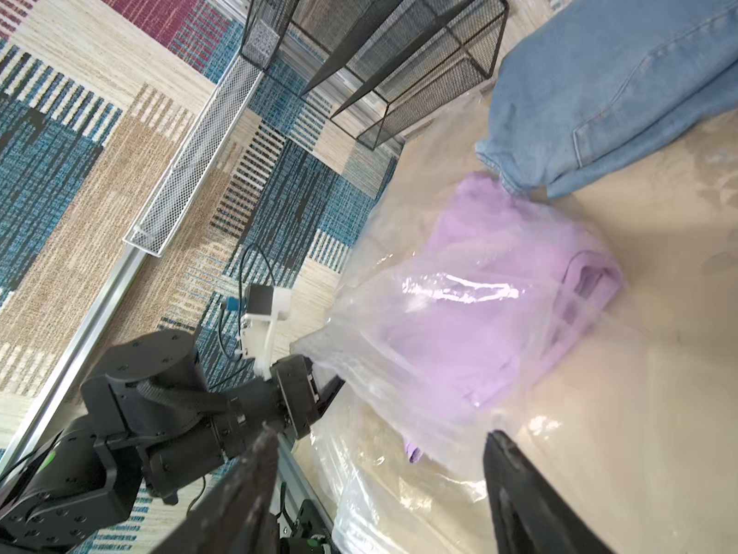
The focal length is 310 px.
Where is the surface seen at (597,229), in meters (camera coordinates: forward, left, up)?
(0.299, -0.229, 0.044)

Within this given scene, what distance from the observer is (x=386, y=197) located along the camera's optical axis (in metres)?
0.747

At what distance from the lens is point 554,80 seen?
349mm

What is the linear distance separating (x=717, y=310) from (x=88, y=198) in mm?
818

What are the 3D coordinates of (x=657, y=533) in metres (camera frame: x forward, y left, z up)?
(0.194, -0.188, -0.155)

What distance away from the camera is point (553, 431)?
10.43 inches

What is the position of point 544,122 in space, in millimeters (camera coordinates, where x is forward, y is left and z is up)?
(333, -195, 159)

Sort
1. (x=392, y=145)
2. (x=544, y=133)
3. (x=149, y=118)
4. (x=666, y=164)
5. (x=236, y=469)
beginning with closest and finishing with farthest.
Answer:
(x=236, y=469) → (x=666, y=164) → (x=544, y=133) → (x=149, y=118) → (x=392, y=145)

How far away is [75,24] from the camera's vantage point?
1.774 ft

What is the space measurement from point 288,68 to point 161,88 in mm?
263

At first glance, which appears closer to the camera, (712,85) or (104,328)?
(712,85)

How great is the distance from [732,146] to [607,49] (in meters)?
0.144

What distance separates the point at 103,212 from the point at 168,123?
19.1 centimetres

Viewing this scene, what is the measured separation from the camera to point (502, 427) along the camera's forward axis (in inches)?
11.78

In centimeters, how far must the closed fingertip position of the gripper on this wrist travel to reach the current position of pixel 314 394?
24.1

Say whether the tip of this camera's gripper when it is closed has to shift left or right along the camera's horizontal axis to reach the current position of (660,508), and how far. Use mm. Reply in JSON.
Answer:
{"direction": "right", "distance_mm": 187}

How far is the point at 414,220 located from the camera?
23.80 inches

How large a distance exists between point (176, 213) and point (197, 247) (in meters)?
0.086

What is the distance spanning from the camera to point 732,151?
0.234 metres

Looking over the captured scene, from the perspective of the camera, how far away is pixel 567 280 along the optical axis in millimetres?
249

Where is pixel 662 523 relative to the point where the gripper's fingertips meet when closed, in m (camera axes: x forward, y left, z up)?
(0.098, -0.186, -0.099)

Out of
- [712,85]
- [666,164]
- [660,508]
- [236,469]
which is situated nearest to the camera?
[236,469]

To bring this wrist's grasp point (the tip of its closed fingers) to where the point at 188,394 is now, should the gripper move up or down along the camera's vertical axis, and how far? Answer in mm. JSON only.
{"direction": "down", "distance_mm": 34}

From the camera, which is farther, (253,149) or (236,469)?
(253,149)

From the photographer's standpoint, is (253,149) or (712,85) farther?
(253,149)

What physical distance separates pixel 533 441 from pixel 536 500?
10.01 inches

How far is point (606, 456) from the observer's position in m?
0.229
